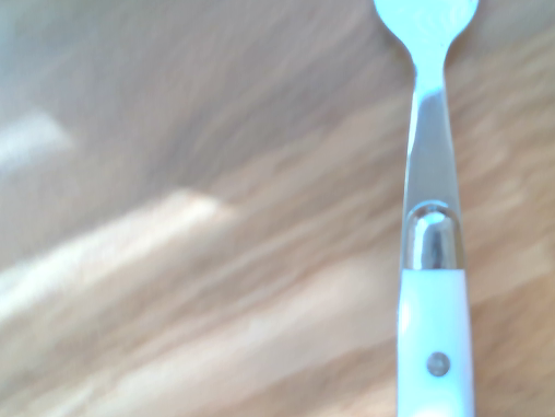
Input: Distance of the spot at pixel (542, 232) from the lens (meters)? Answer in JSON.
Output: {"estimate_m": 0.143}
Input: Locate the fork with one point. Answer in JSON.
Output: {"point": [434, 273]}
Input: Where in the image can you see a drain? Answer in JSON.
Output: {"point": null}
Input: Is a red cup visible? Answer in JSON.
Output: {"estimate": false}
